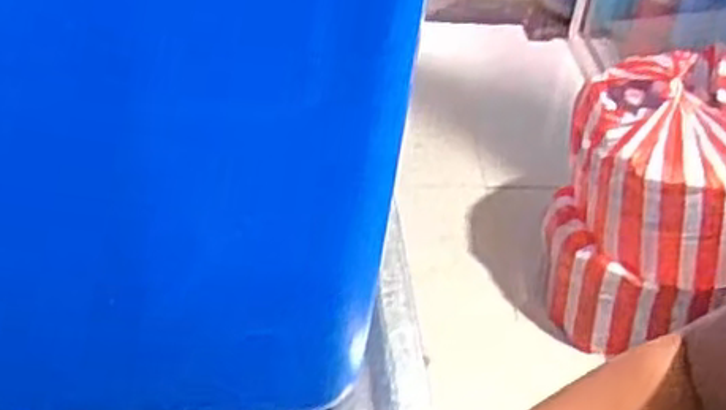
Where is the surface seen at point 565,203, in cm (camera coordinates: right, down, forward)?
(34.6, -0.3, 175.5)

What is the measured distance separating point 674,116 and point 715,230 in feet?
0.618

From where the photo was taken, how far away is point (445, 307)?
71.68 inches

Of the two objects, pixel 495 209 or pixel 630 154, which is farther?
pixel 495 209

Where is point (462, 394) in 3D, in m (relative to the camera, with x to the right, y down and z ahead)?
(0.164, 0.312, 1.696)

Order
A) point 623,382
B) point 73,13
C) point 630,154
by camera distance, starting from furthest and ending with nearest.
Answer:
point 630,154, point 623,382, point 73,13

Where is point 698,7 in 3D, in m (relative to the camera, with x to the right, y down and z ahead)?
(0.887, -0.523, 2.699)

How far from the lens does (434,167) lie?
2161mm

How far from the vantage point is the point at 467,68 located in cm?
246.2

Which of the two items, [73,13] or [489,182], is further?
[489,182]

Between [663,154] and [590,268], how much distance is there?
257 mm

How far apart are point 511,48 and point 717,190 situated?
112.2 cm

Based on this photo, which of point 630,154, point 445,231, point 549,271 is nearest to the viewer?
point 630,154

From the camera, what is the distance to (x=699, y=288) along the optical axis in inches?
66.82

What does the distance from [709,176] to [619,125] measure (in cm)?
16.4

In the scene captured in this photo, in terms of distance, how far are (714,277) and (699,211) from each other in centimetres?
17.6

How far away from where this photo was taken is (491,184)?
7.075 ft

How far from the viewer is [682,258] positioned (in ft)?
5.303

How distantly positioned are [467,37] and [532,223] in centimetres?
67.9

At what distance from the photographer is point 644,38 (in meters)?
2.657

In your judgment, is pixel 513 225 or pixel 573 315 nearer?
pixel 573 315

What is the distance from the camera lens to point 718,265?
1669 mm

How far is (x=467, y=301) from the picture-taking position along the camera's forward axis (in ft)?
6.021
